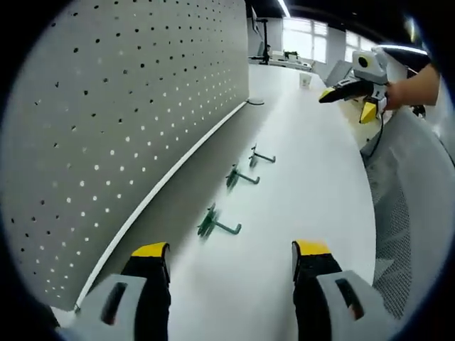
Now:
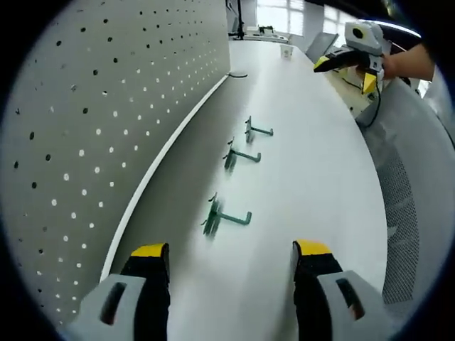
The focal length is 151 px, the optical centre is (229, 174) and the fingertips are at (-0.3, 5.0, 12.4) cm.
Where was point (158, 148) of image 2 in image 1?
[163, 172]
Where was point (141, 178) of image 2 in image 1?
[144, 196]
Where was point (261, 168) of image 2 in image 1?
[259, 189]
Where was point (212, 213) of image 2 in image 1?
[208, 219]
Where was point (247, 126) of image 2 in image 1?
[252, 152]
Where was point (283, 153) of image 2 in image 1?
[281, 178]
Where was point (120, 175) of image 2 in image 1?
[127, 190]
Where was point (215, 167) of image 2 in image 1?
[218, 183]
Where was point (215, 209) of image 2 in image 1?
[211, 217]
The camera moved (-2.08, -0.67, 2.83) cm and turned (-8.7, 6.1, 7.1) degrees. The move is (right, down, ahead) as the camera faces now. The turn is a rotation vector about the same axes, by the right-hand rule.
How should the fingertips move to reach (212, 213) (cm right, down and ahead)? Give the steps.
In image 1: (208, 219)
Lens distortion: small
Corrected for the turn = (208, 219) rotated by (8.7, -6.1, -7.1) degrees = (197, 199)
Parallax in x = 197 − 212 = -15 px
Pixels from centre = 197 − 229 = -32 px
Depth = (focal length × move right − pixels from centre × move ahead) ÷ parallax = (151 × (-2.08) − (-32) × 2.83) ÷ (-15) = (-314.08 − (-90.56)) ÷ (-15) = -223.52 ÷ (-15) = 14.9 cm
Right of the camera ≈ -1.7 cm
Down from the camera ≈ 4.0 cm
From the fingertips = (right, down, depth) − fingertips = (-1.7, 4.0, 14.9) − (-0.3, 5.0, 12.4) = (-1.4, -1.0, 2.5) cm
Would closing now pinch that exact spot? no
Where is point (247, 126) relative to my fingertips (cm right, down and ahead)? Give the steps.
In image 1: (252, 152)
Lens distortion: small
Corrected for the turn = (252, 152) rotated by (8.7, -6.1, -7.1) degrees = (232, 126)
Parallax in x = 232 − 247 = -15 px
Pixels from centre = 232 − 229 = 3 px
Depth = (focal length × move right − pixels from centre × move ahead) ÷ parallax = (151 × (-2.08) − 3 × 2.83) ÷ (-15) = (-314.08 − 8.49) ÷ (-15) = -322.57 ÷ (-15) = 21.5 cm
Right of the camera ≈ 2.7 cm
Down from the camera ≈ -7.0 cm
From the fingertips = (right, down, depth) − fingertips = (2.7, -7.0, 21.5) − (-0.3, 5.0, 12.4) = (3.0, -12.0, 9.1) cm
Would closing now pinch that exact spot? no
